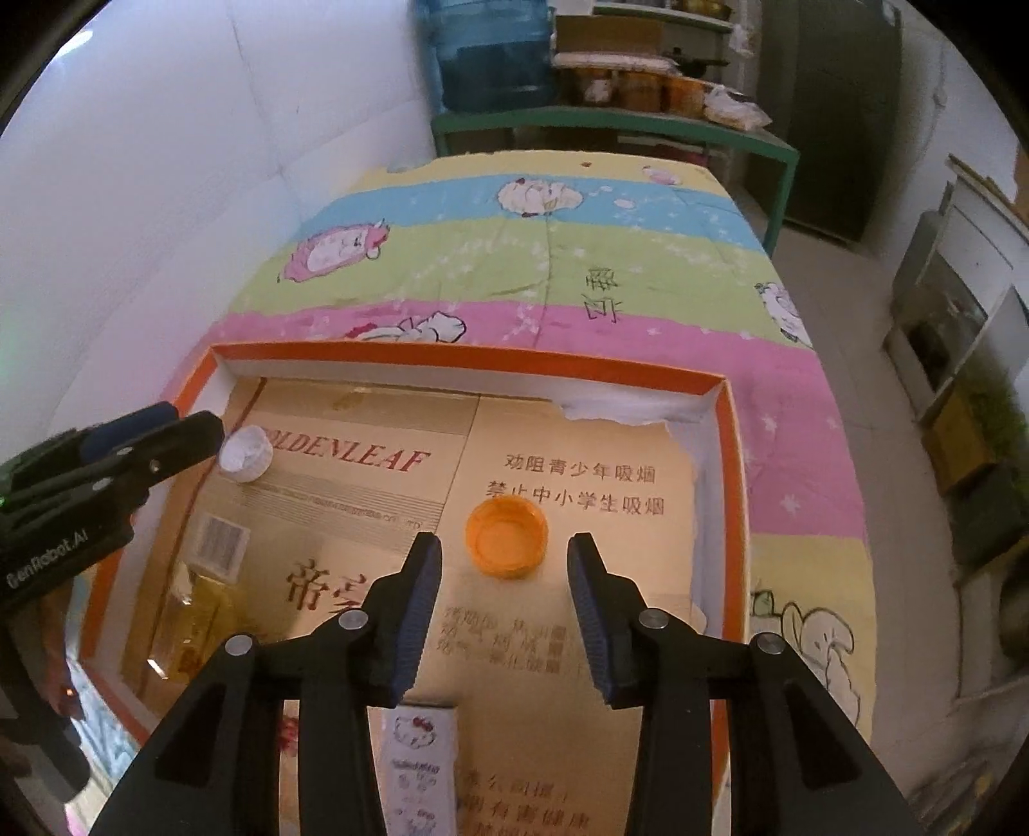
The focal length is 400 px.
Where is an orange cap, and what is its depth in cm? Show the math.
Pixel: (506, 536)
Edge pixels: (506, 494), (506, 579)
Apparent span = 579 − 494 = 85 px
Physical span ≈ 3.2 cm
Depth = focal length × physical span ÷ apparent span = 400 × 3.2 ÷ 85 = 15.1 cm
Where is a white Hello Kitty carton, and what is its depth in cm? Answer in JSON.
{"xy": [418, 765], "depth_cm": 9.8}
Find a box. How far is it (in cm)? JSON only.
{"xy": [462, 357], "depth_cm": 17.8}
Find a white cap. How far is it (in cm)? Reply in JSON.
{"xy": [245, 453], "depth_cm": 17.6}
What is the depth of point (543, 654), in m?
0.126
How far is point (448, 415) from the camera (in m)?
0.189
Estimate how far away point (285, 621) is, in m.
0.138
